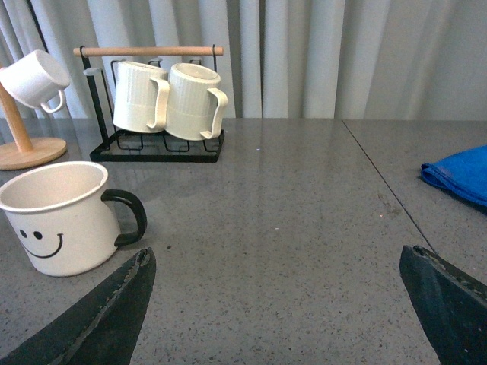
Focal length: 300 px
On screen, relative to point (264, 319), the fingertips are higher.
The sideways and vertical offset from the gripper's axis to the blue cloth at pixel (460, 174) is 0.288 m right and 0.122 m down.
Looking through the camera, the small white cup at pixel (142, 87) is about 0.420 m away.
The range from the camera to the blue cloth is 0.411 m.
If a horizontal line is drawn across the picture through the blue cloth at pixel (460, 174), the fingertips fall below it.
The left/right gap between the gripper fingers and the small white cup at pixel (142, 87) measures 0.150 m left.
